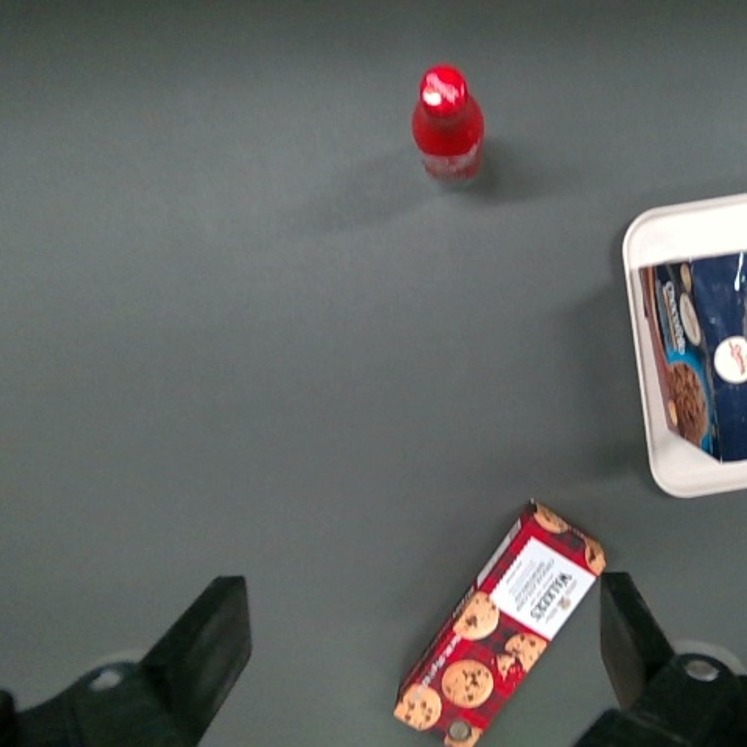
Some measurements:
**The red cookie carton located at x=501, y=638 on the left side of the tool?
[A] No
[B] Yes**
[A]

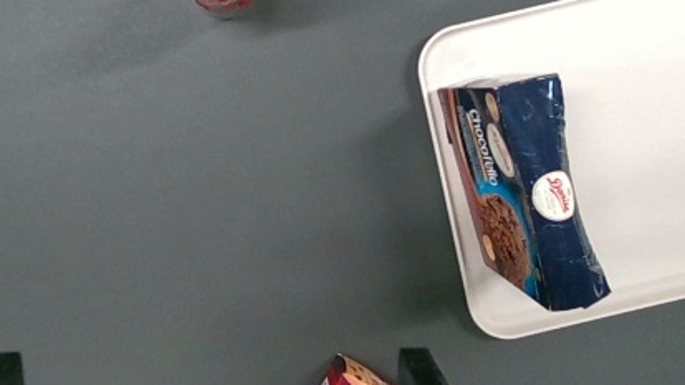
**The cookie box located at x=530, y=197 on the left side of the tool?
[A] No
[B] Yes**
[A]

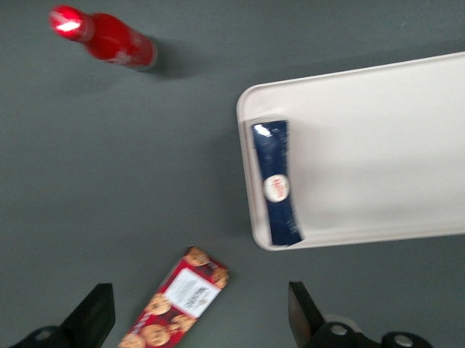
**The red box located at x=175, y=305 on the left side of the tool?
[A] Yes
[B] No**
[A]

